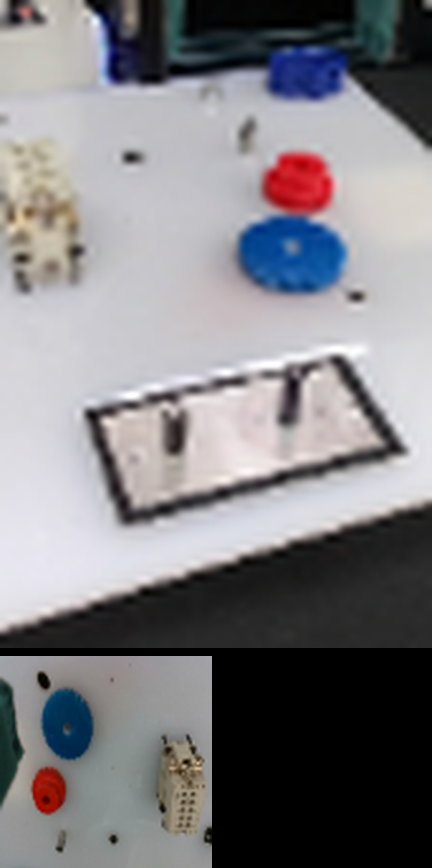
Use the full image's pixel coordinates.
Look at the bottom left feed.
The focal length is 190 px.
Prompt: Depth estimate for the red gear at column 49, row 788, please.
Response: 33.1 centimeters

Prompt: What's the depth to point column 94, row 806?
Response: 36.2 centimeters

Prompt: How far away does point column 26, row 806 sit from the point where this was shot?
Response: 37.7 centimeters

